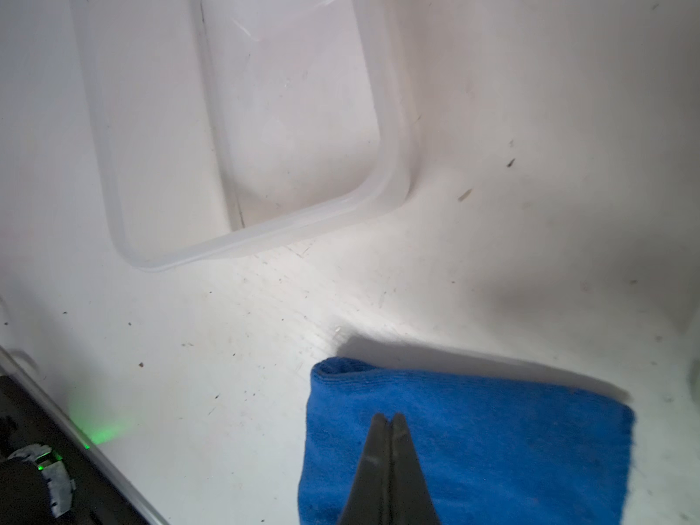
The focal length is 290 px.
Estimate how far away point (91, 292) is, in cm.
23.1
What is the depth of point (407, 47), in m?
0.161
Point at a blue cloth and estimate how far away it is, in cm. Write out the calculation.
Pixel: (487, 445)
Opposite edges: (306, 439), (627, 472)
Apparent span = √((627 - 306)² + (472 - 439)²) = 323 px
Physical span ≈ 16.3 cm
Depth = focal length × physical span / apparent span = 290 × 16.3 / 323 = 14.6 cm
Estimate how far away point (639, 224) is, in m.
0.137
